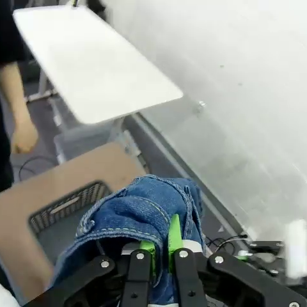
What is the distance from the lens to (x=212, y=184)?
1916 millimetres

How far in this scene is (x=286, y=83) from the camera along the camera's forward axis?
117.6cm

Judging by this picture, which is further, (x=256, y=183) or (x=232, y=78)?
(x=256, y=183)

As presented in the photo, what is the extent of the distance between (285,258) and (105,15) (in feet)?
8.337

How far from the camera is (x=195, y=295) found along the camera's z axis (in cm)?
7.6

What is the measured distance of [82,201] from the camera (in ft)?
1.929

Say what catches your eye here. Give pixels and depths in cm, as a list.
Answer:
- white side table (92, 63): 107.3 cm

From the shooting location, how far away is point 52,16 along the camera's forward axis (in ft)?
4.171

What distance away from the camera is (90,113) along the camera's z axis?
86.6 centimetres

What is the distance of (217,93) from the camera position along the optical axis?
1.571 metres

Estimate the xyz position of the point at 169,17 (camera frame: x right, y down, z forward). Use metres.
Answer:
(0.125, -1.059, 1.585)

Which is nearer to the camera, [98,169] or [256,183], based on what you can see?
[98,169]

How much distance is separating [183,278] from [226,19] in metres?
1.579

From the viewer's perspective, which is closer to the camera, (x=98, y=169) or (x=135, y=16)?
(x=98, y=169)

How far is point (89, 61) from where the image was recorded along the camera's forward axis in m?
1.075

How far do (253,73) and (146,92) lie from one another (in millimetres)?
738

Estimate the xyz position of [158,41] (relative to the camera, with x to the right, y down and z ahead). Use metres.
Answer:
(0.044, -0.927, 1.757)

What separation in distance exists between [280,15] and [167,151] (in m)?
1.468
